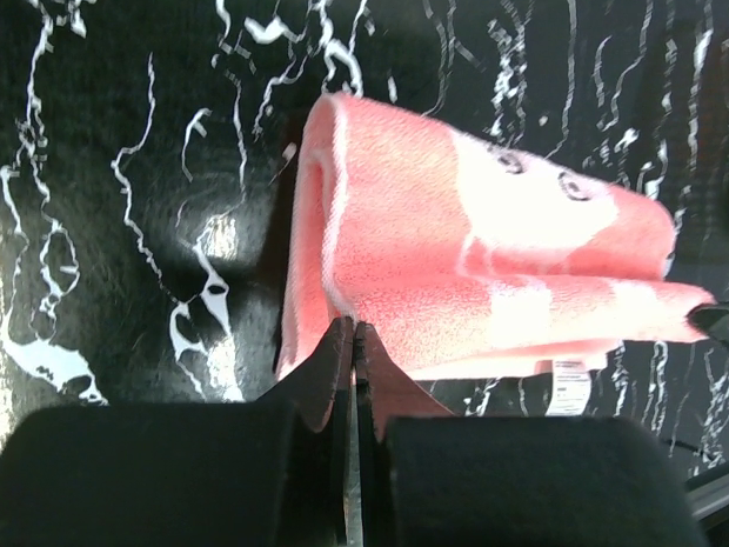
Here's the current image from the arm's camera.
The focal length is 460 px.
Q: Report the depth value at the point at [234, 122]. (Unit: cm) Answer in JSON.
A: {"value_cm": 18.3}
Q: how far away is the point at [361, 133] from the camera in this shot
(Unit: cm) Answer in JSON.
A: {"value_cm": 17.5}
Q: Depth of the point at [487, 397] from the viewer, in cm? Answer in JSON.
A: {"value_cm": 27.5}
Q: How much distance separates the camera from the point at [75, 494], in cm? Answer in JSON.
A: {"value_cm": 3.0}
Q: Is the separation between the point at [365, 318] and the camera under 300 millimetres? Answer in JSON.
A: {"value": true}
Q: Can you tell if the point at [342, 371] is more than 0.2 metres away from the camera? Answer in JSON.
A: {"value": false}
